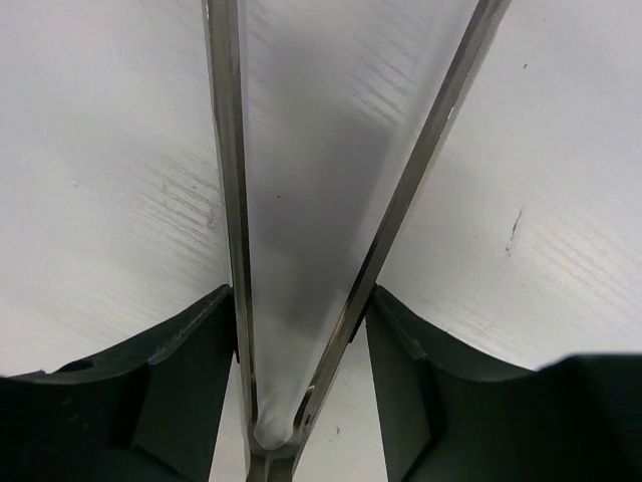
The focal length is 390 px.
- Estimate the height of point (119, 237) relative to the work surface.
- 0.0cm
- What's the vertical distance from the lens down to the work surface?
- 13.2cm
